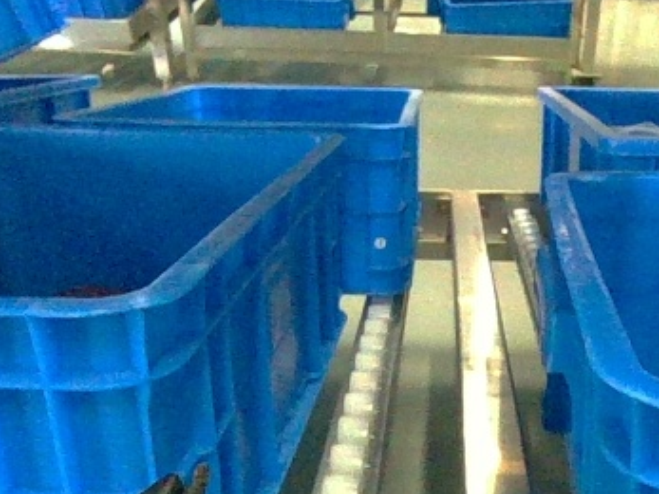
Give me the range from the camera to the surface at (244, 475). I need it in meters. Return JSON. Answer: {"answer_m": 0.373}
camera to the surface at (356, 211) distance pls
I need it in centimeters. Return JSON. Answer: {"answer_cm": 71.7}
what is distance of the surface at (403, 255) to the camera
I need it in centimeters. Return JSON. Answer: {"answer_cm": 73.3}
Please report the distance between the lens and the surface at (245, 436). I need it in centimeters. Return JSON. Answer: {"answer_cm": 37.6}
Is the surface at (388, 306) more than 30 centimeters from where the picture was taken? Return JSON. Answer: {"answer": true}
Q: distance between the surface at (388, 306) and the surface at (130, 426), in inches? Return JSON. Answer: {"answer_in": 18.5}
